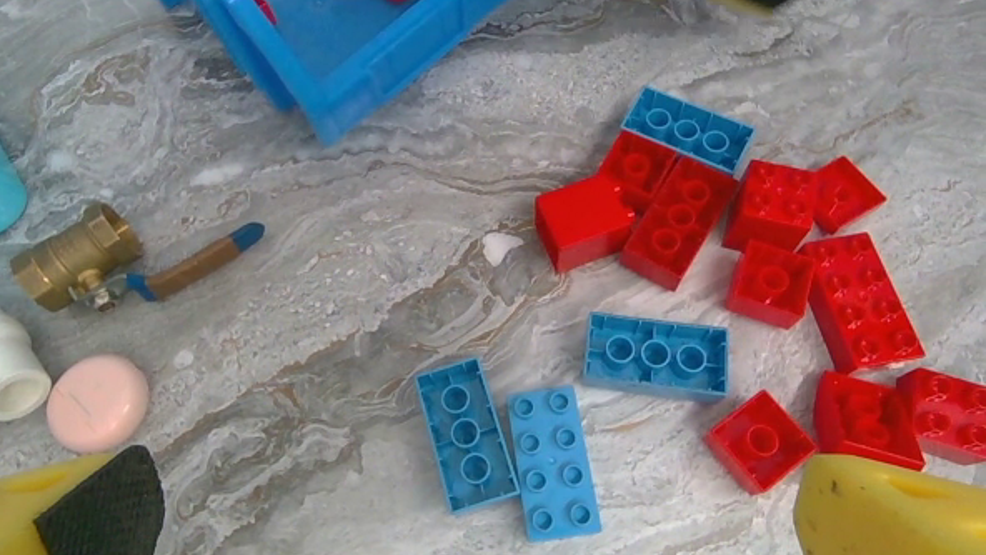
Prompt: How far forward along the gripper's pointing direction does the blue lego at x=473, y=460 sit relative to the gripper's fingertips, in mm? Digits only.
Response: 152

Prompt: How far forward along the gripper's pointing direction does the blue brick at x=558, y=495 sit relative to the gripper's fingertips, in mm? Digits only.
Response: 139

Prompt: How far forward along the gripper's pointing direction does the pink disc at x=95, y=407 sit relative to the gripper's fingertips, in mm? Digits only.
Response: 185

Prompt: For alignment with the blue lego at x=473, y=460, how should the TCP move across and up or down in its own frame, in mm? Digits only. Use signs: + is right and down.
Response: (3, 140)

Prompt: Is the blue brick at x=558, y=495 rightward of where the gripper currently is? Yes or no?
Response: Yes

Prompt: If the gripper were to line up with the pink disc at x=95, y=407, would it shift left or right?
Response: left

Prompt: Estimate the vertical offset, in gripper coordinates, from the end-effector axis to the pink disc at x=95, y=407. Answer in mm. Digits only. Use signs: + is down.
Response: 139

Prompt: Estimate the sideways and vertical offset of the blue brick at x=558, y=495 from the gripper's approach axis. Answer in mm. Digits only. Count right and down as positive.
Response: (39, 147)

